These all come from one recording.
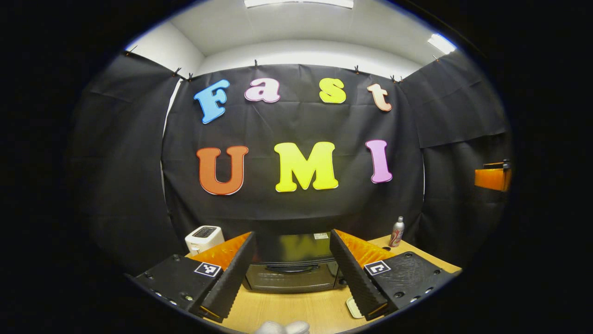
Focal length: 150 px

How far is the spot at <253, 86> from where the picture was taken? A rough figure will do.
About 845 mm.
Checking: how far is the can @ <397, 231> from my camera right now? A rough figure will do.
About 540 mm.
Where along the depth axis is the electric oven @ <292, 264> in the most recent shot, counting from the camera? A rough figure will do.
About 321 mm.
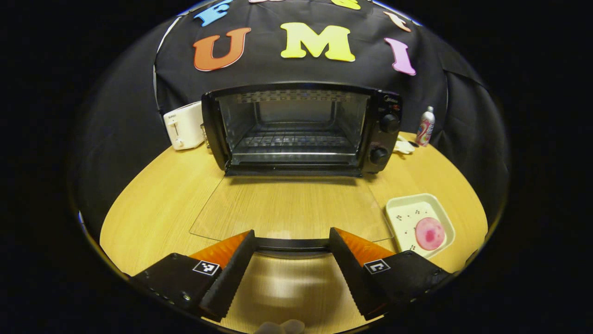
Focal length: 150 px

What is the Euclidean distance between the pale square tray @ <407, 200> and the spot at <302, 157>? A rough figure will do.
About 239 mm.
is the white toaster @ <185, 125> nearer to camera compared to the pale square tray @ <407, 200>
Nope.
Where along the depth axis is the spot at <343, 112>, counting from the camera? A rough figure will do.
About 344 mm.
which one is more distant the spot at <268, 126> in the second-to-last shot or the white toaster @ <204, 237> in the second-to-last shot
The spot at <268, 126> in the second-to-last shot.
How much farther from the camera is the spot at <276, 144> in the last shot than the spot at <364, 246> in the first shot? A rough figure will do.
231 mm.
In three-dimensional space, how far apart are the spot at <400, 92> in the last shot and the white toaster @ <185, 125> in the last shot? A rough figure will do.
About 1001 mm.
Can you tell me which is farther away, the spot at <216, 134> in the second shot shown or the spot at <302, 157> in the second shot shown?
The spot at <302, 157> in the second shot shown.
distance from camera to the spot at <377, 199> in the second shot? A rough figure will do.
About 243 mm.
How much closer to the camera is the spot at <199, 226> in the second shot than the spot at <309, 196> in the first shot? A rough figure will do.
617 mm.
